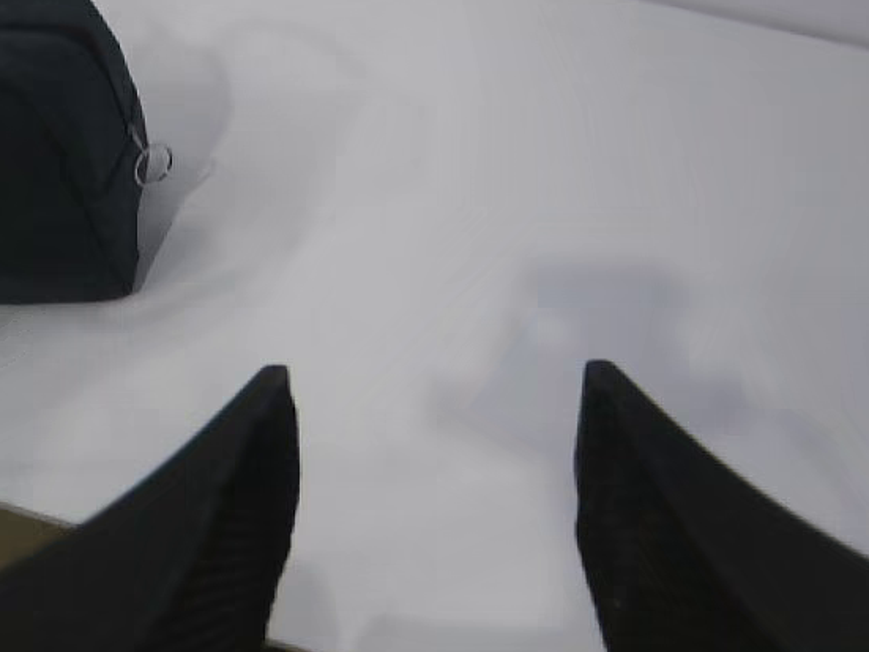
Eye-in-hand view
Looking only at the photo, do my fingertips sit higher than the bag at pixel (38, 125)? no
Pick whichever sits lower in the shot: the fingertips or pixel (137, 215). the fingertips
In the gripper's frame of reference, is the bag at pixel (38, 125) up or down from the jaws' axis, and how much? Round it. 1 inch down
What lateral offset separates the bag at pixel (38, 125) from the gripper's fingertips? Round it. 7 inches to the left
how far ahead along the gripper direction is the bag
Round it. 11 inches
